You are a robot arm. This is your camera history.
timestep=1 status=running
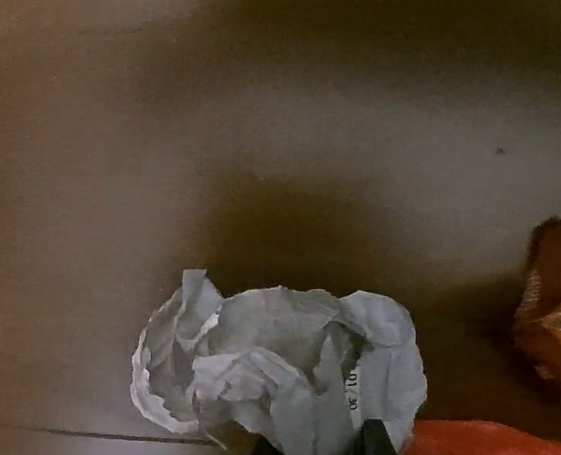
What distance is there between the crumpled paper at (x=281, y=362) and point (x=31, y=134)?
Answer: Roughly 0.128 metres in a straight line.
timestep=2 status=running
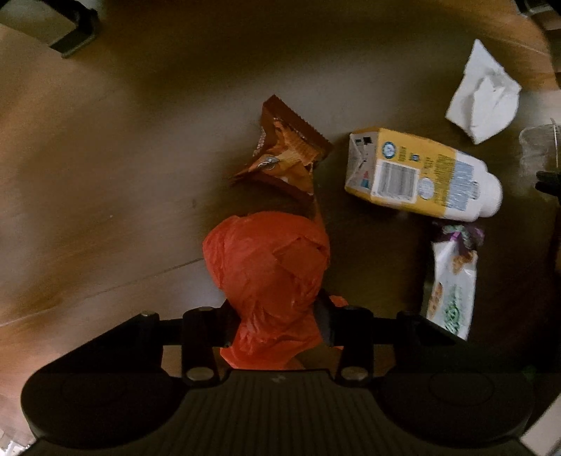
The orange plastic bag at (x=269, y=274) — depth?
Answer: Looks like 0.107 metres.
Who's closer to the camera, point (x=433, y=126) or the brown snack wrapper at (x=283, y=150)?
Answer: The brown snack wrapper at (x=283, y=150) sits closer.
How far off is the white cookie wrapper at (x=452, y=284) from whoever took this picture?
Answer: Close to 0.206 metres.
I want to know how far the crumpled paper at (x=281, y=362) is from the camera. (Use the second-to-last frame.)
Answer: Roughly 0.120 metres from the viewpoint.
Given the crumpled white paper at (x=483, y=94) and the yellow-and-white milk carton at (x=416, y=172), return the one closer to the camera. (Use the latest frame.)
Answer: Looks like the yellow-and-white milk carton.
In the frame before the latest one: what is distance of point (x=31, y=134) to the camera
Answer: Its depth is about 0.190 metres.
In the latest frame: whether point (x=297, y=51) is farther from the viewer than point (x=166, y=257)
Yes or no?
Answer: no
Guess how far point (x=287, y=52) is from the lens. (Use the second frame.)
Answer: Roughly 0.148 metres from the viewpoint.
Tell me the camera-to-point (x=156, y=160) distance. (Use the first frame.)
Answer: Roughly 0.192 metres.
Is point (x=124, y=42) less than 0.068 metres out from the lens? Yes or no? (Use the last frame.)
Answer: no
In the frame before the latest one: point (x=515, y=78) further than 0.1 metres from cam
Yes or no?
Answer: yes
